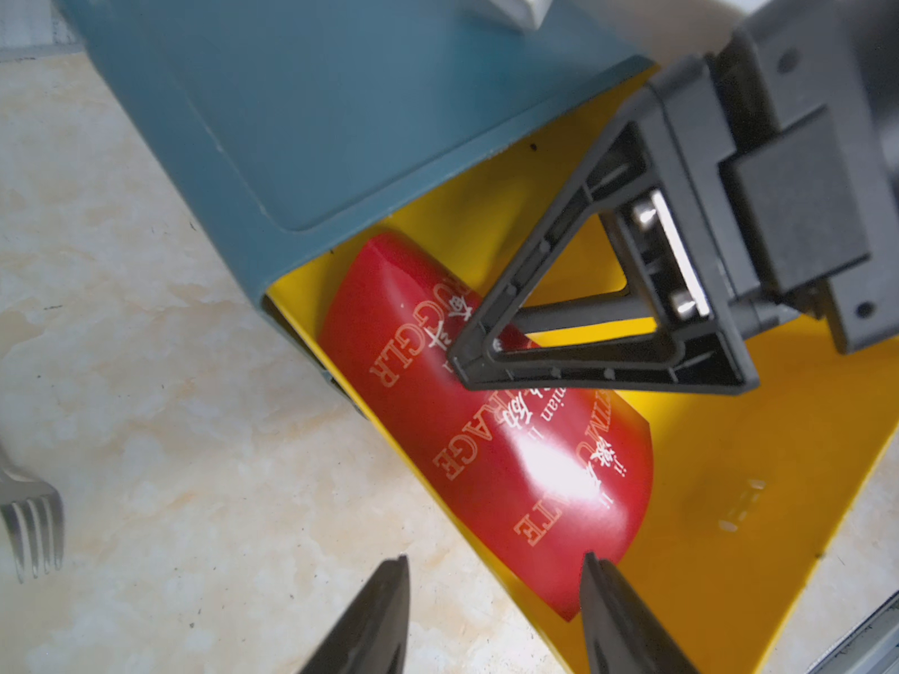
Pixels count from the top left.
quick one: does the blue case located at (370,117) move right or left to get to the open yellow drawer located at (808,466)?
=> Right.
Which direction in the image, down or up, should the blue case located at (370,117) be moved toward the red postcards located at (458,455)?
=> Down.
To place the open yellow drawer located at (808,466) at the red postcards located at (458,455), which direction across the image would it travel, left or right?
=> Left.
